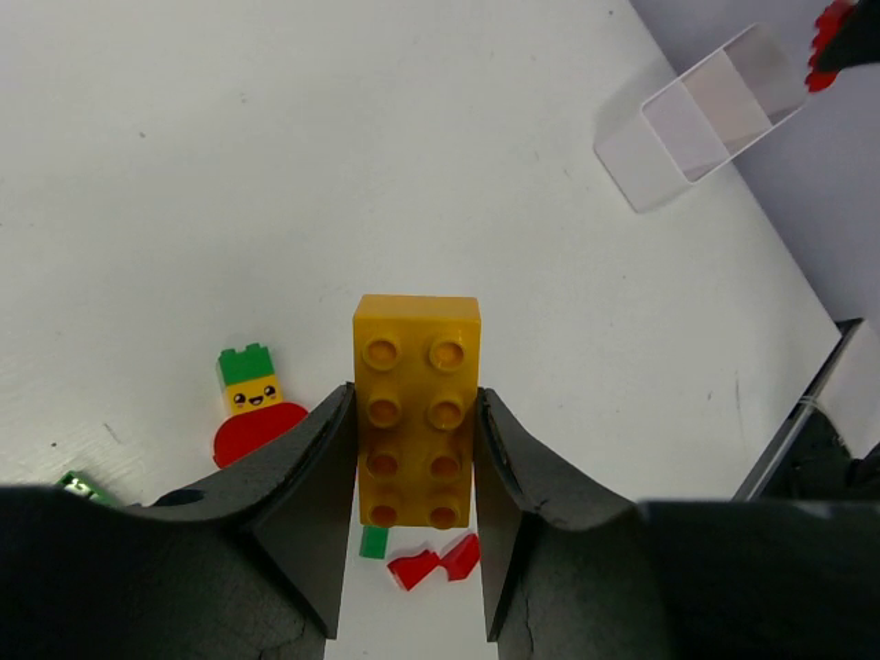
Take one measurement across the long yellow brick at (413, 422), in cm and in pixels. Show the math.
Real size ≈ 6.4 cm
Edges: (410, 526), (418, 296)
Apparent size = √((418 - 410)² + (526 - 296)²) = 230 px
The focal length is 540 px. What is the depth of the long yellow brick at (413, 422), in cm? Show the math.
Depth = focal length · real size / apparent size = 540 · 6.4 / 230 = 15.0 cm
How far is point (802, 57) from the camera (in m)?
0.611
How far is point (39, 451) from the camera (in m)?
0.312
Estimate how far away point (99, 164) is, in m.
0.364
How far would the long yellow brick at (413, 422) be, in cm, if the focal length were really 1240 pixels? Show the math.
Depth = focal length · real size / apparent size = 1240 · 6.4 / 230 = 34.5 cm
